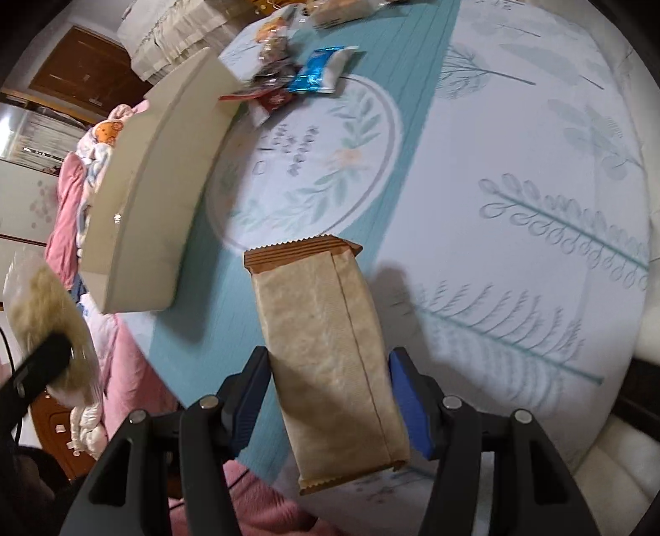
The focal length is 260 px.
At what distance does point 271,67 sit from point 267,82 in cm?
2.9

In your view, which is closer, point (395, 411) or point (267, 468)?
point (395, 411)

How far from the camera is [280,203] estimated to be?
211 mm

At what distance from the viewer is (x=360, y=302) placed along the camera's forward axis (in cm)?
12.2

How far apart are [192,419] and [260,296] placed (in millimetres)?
71

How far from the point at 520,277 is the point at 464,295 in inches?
1.55

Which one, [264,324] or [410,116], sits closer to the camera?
[264,324]

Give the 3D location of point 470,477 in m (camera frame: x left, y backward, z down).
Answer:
(-0.035, -0.041, 0.051)

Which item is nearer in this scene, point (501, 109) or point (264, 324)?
point (264, 324)

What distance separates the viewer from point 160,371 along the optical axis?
26.2 centimetres

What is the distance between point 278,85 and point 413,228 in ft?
0.709

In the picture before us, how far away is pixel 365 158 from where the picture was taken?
184 mm

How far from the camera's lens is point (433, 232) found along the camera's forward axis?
0.508ft

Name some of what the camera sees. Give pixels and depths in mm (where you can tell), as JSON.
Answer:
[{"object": "clear bag", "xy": [43, 314]}, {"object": "long tan packet", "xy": [328, 356], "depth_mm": 110}, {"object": "white box", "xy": [160, 180], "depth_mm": 210}]

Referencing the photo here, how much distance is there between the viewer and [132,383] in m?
0.637

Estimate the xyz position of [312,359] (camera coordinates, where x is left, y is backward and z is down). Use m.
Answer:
(0.008, -0.109, 0.040)

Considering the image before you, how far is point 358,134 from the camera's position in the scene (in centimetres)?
19.0

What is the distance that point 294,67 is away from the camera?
225 mm
